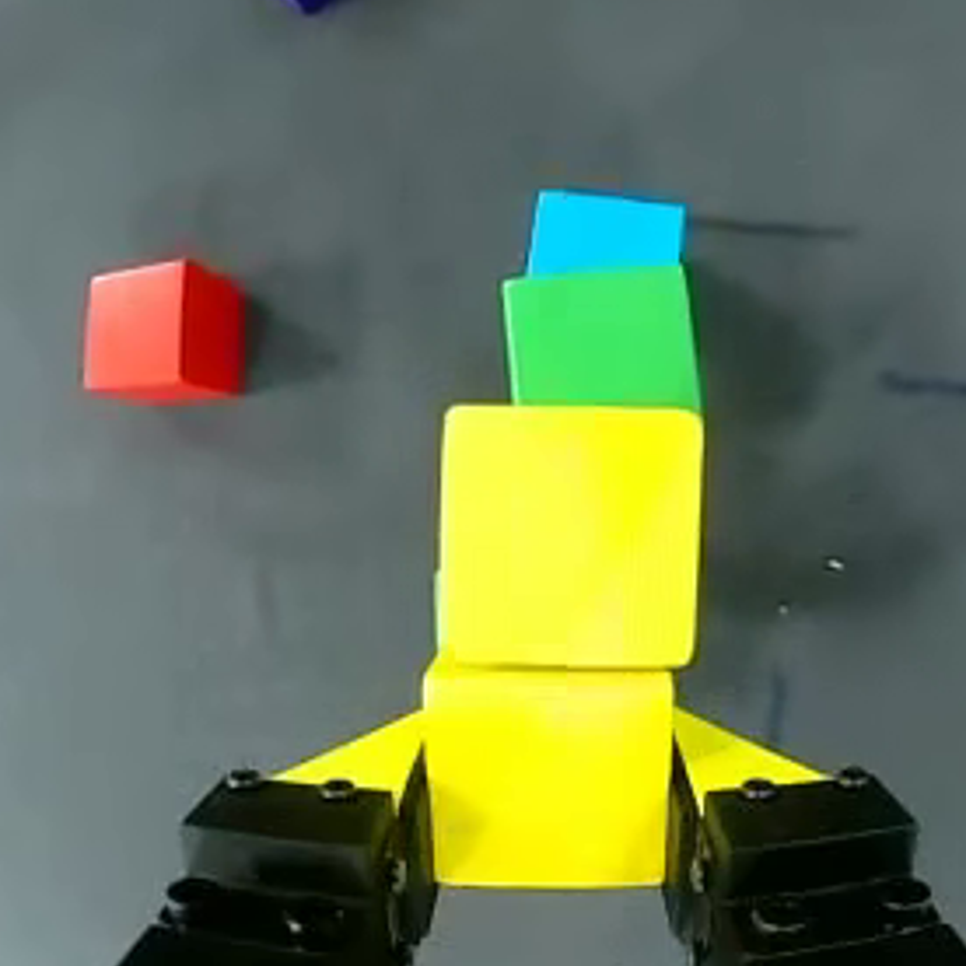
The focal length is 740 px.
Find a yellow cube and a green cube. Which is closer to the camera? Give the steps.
Yellow cube: at (572, 502), depth ≈ 8.4 cm
Green cube: at (596, 337), depth ≈ 11.3 cm
Compare the depths: 8.4 < 11.3
Answer: yellow cube
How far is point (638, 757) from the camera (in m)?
0.081
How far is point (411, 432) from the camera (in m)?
0.175
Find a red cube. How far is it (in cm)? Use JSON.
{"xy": [169, 327], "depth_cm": 14.9}
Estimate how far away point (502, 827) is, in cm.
8.1
